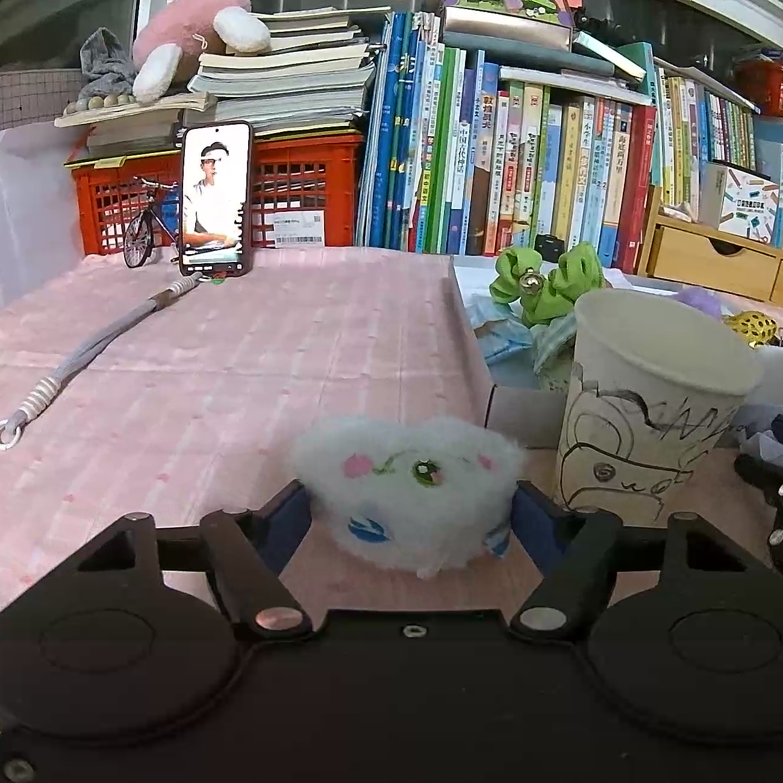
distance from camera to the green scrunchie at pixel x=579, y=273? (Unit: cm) Approximately 26.0cm.
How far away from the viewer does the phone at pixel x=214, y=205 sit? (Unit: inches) I'd say 15.9in.
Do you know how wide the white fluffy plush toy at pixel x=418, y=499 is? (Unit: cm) Roughly 6.4cm.
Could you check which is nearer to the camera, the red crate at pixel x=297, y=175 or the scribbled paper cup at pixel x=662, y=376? Looks like the scribbled paper cup.
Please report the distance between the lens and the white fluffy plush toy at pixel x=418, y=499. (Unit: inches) I'd say 5.3in.
